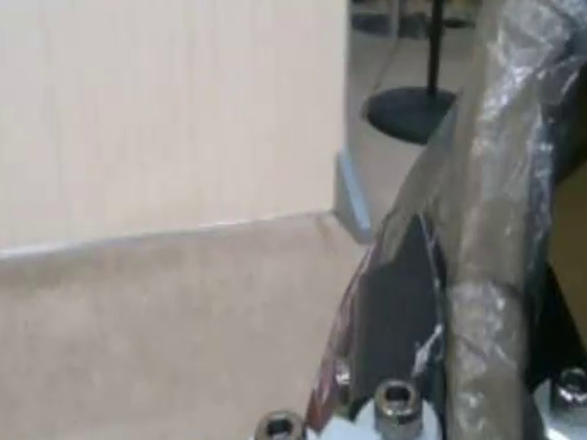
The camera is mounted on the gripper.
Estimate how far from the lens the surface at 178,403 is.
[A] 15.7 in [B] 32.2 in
B
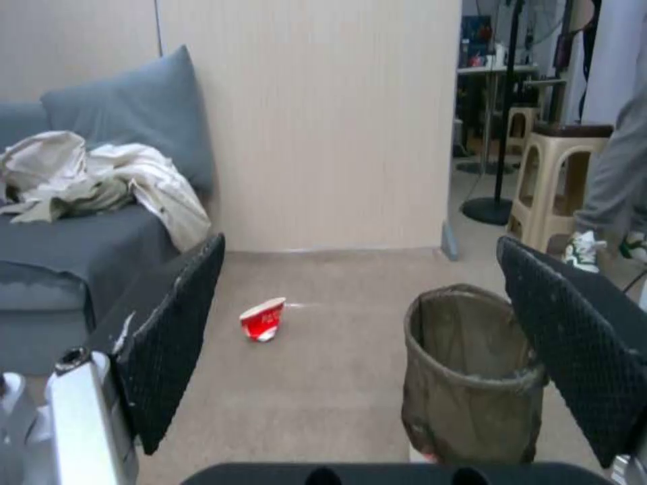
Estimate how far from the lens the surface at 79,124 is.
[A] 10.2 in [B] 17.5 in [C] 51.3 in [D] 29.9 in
C
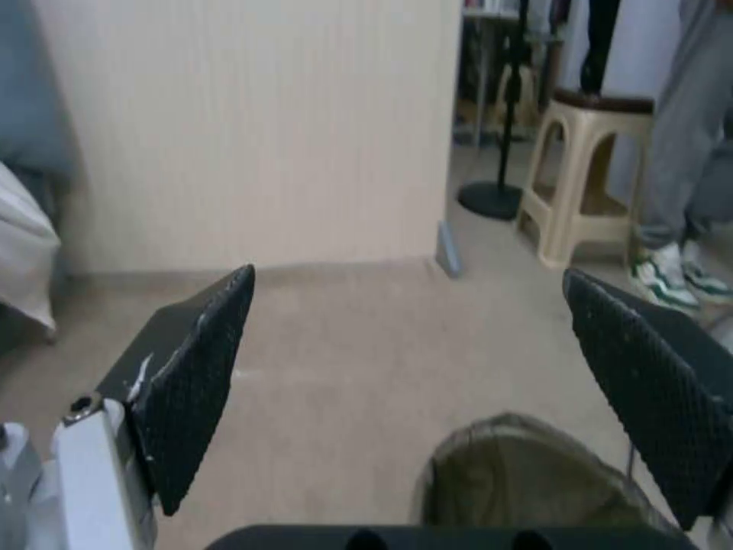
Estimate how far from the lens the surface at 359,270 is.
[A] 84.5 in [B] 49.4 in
B
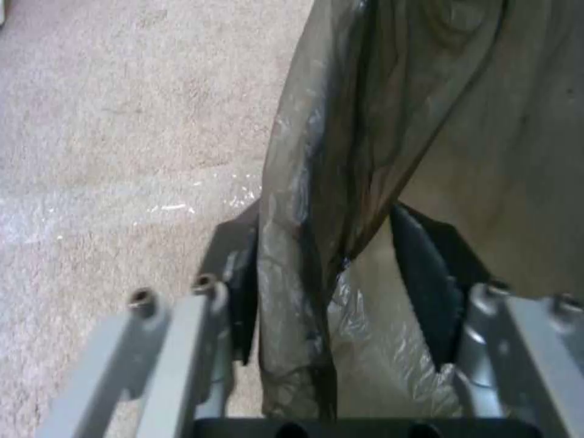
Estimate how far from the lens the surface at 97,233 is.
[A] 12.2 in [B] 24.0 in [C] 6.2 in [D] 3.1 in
A
